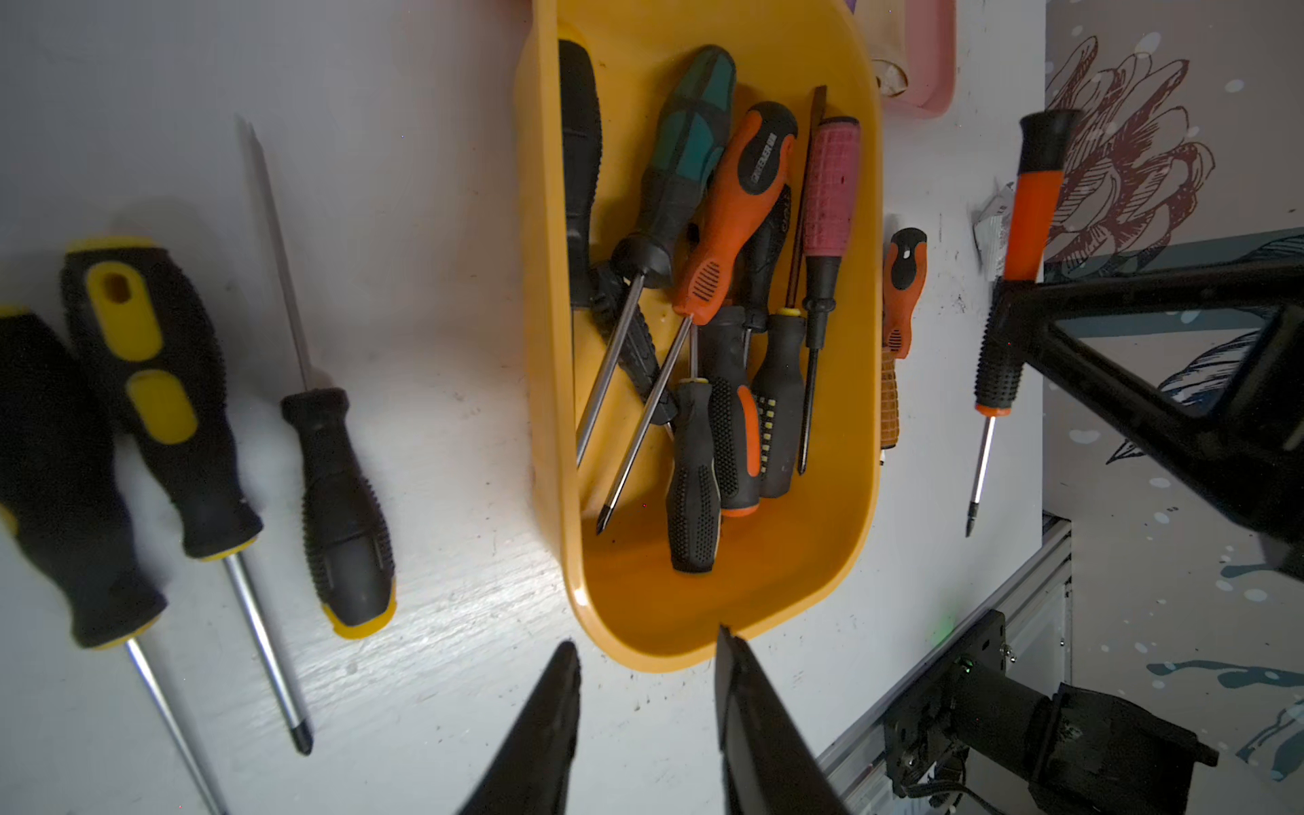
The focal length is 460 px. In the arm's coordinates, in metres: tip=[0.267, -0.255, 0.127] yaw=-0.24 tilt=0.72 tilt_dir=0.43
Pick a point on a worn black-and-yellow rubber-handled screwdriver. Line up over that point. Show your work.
Worn black-and-yellow rubber-handled screwdriver: pixel (138, 318)
Going straight down, the gripper lands at: (559, 578)
Error right in the image ≈ -0.092 m
Error up in the image ≈ 0.068 m
Image right, in the arm's axes = (cos(yaw), sin(yaw)) = (cos(-0.24), sin(-0.24)) = (0.971, -0.238)
Image up, in the arm's axes = (-sin(yaw), cos(yaw)) = (0.238, 0.971)
Move = error right * image right + error up * image up = -0.092 * (0.971, -0.238) + 0.068 * (0.238, 0.971) = (-0.073, 0.088) m
Target = tip + move = (0.267, -0.255) + (-0.073, 0.088) = (0.194, -0.167) m
Length of the move = sqrt((-0.073)^2 + 0.088^2) = 0.114 m
Lined up already (within 0.02 m)? 0.114 >= 0.02, so no
